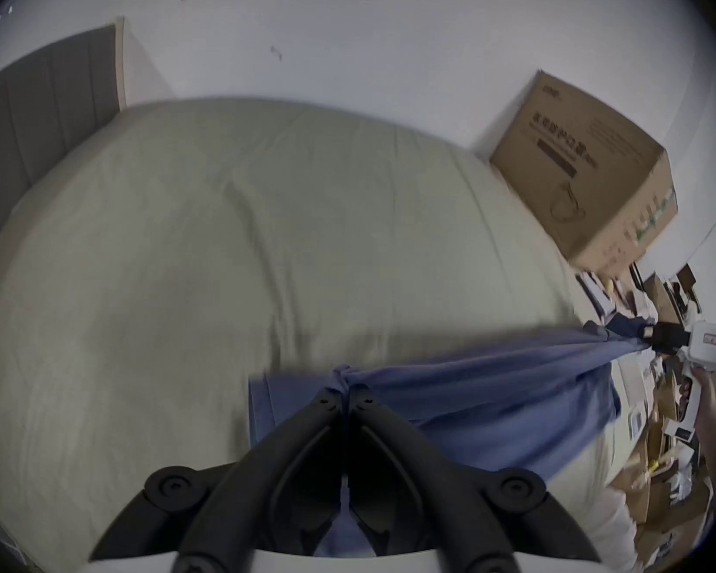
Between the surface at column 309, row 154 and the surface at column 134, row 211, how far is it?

32.7 cm.

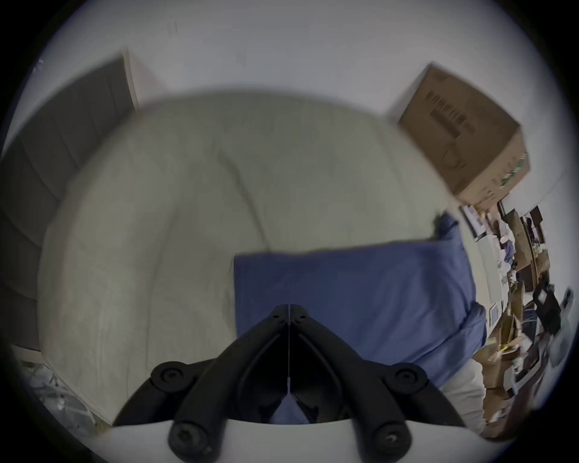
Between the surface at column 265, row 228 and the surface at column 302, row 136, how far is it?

30.9 cm.

